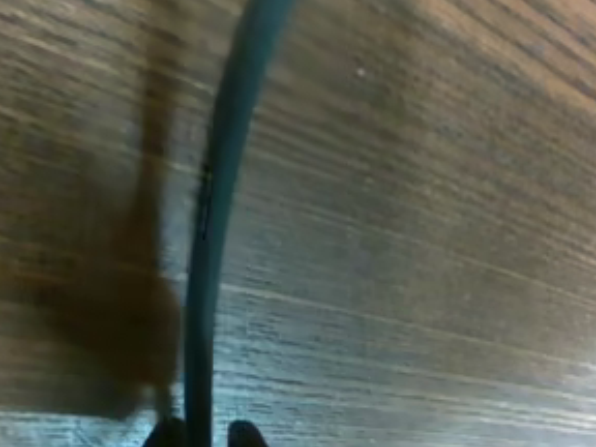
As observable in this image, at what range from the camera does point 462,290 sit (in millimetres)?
129

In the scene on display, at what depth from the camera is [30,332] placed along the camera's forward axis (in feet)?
0.274

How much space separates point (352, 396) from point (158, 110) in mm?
69

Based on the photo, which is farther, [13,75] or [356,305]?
[356,305]

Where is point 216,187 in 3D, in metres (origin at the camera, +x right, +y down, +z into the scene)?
(-0.011, -0.005, 0.089)

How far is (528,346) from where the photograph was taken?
5.92 inches

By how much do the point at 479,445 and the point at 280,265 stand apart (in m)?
0.084

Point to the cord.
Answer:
[218, 154]

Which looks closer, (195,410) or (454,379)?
(195,410)

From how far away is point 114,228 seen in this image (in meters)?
0.084

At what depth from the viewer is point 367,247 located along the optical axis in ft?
0.361

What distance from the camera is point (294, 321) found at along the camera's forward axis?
0.109 meters

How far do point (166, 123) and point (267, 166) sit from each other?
0.017m

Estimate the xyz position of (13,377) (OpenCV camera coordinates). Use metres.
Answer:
(-0.038, 0.020, 0.085)

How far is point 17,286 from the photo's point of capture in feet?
0.262

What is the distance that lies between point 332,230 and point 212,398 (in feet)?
0.105

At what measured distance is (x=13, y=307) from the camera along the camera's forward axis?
0.264 ft
